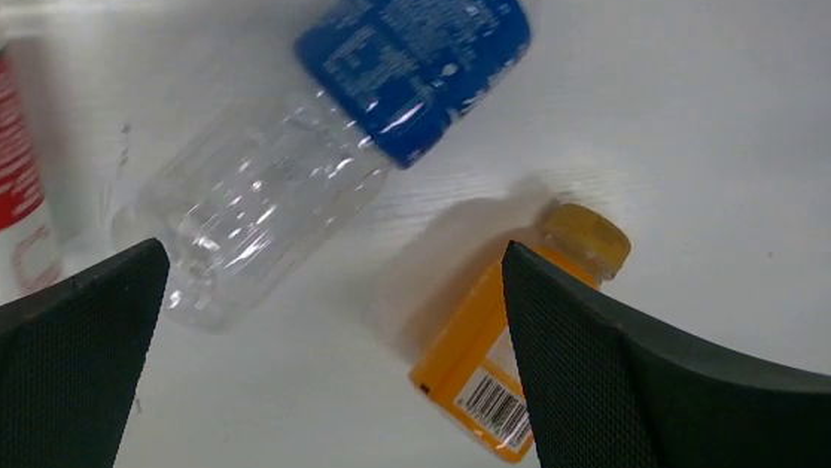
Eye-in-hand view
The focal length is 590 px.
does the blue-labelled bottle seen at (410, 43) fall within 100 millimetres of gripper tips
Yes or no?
Yes.
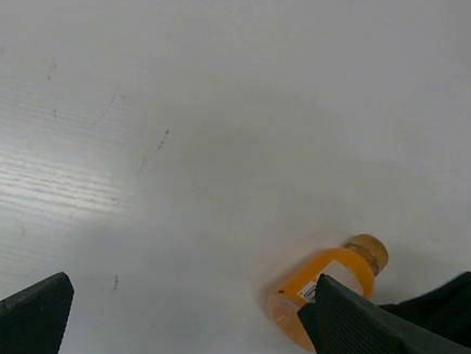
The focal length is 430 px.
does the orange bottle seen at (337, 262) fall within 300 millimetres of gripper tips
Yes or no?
Yes.
